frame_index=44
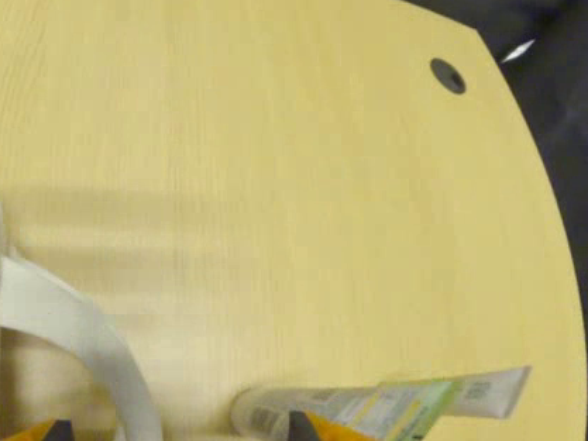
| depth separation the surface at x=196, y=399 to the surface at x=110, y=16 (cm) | 6 |
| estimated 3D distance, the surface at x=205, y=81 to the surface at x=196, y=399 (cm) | 27 |
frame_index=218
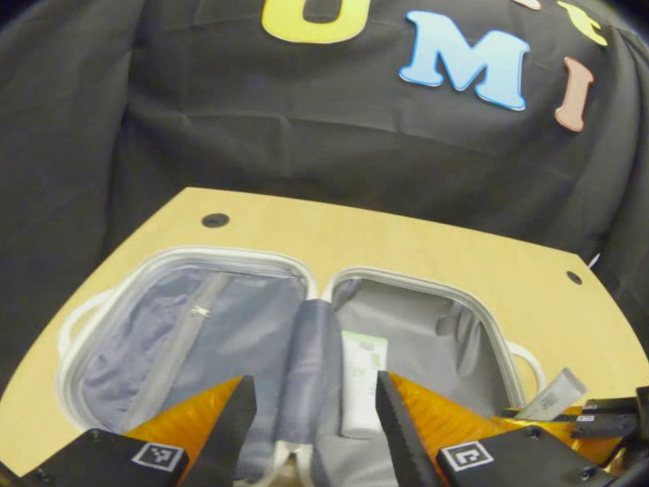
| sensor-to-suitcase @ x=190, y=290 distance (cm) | 37 |
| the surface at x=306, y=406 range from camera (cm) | 23 |
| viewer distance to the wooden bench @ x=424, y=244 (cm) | 70 |
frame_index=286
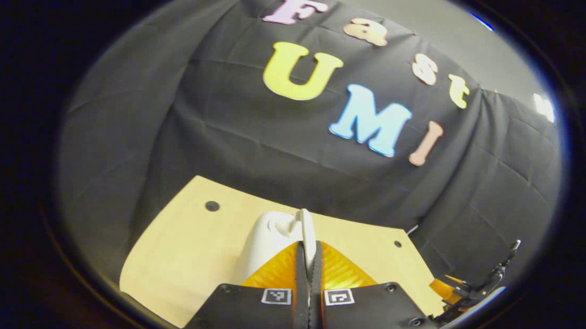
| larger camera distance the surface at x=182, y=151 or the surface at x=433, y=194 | surface at x=182, y=151 |
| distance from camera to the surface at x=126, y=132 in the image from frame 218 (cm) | 97 |
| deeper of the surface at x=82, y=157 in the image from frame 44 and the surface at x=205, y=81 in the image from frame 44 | surface at x=205, y=81 in the image from frame 44 |
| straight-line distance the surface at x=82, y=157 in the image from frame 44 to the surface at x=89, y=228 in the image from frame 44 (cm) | 6 |
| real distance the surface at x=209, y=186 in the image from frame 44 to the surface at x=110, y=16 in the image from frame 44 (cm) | 19 |
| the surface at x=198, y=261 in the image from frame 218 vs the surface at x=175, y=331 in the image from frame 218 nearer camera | surface at x=175, y=331 in the image from frame 218 |
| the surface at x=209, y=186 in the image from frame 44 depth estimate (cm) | 31 |
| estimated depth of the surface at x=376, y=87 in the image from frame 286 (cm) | 73 |
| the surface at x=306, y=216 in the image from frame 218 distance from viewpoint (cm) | 74 |
